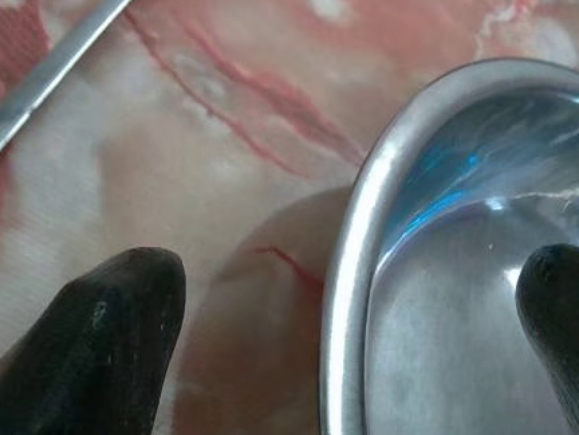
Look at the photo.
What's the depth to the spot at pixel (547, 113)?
About 5.5 inches
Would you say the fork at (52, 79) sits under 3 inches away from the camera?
No
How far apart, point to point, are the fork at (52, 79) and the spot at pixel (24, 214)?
About 1.3 inches
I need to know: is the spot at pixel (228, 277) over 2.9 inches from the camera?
Yes
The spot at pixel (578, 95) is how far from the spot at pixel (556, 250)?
About 2.5 inches
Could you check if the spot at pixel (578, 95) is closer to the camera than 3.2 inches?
No
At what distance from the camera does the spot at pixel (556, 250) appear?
About 3.8 inches
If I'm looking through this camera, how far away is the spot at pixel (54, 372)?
About 2.4 inches
